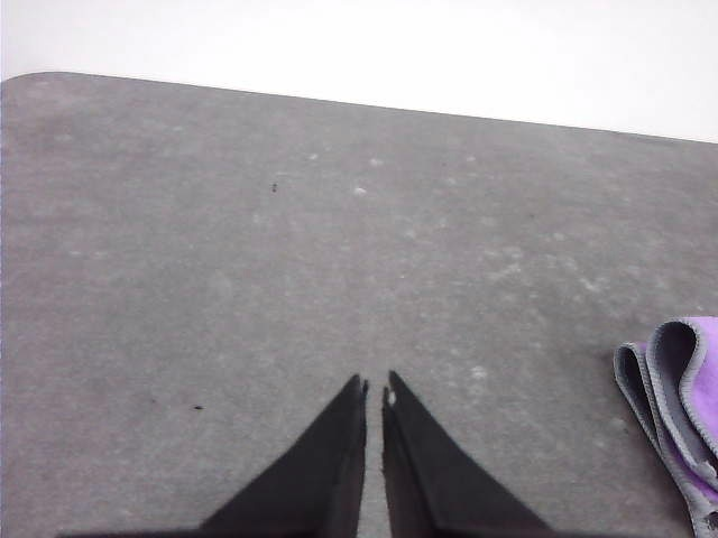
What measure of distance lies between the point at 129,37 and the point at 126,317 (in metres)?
0.496

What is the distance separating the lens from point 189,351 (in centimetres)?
28.2

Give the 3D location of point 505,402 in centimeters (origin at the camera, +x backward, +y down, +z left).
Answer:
(-27.9, 7.4, -7.2)

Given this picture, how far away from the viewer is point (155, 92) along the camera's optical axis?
63.9 cm

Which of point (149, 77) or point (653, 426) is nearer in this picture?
point (653, 426)

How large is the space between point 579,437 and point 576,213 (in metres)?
0.283

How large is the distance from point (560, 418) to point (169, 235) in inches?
11.36

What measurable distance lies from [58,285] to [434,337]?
0.234m

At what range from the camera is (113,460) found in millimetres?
223

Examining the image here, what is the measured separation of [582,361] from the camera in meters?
0.315

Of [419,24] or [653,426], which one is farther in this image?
[419,24]

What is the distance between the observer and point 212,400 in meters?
0.256

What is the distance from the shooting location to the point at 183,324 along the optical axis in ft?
0.982

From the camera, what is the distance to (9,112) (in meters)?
0.530

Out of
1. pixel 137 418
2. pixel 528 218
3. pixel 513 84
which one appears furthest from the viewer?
pixel 513 84

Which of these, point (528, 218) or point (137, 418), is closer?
point (137, 418)

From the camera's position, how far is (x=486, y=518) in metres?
0.071

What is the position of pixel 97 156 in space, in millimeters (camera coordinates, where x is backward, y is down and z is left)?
(-468, -102, 252)

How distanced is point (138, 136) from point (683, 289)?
0.515m

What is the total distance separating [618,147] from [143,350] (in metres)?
0.642

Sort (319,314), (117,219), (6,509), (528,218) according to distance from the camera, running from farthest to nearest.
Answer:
(528,218) > (117,219) > (319,314) > (6,509)

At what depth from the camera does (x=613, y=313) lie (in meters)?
0.362

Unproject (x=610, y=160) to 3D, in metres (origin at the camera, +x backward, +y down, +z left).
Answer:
(-0.634, -0.133, -0.294)
